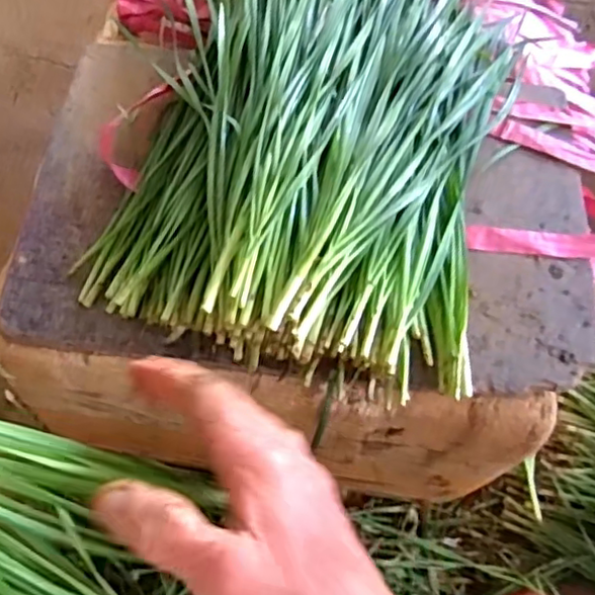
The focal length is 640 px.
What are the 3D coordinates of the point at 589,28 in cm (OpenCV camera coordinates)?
(46.8, -43.3, 103.6)

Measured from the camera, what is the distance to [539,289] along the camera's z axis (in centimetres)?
48.1

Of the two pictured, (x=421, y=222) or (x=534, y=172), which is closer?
(x=421, y=222)

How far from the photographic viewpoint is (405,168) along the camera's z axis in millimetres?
455

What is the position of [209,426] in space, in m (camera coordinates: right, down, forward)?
(-0.036, 0.053, 0.261)

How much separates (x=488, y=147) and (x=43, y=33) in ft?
2.545

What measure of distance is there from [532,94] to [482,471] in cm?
32.8

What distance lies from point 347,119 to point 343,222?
0.093 m

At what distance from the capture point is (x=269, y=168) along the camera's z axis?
409 mm

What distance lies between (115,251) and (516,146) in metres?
0.335

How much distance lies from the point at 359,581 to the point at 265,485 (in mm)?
49

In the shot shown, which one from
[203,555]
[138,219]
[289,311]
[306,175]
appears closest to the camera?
[203,555]

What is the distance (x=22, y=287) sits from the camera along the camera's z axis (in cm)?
45.0

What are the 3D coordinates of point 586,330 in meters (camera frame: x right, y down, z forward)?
(0.206, 0.023, 0.469)

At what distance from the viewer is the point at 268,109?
43.9 centimetres

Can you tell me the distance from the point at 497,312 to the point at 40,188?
1.184 feet

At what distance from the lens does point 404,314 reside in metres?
0.408

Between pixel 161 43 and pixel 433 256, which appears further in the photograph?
pixel 161 43

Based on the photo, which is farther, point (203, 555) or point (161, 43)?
point (161, 43)

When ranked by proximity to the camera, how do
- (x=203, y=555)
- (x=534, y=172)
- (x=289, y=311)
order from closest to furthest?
(x=203, y=555), (x=289, y=311), (x=534, y=172)

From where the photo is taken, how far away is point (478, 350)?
457 mm

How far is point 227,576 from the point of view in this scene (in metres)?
0.218

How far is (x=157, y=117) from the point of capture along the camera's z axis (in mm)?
518
